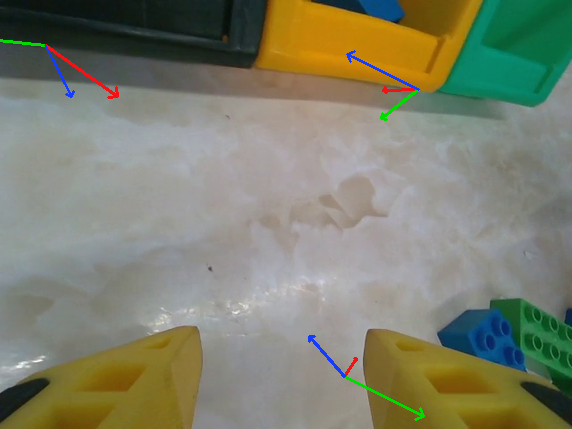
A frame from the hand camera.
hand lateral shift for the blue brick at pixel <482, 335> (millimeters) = right: 102
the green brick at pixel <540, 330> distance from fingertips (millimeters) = 194
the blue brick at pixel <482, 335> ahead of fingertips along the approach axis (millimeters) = 65
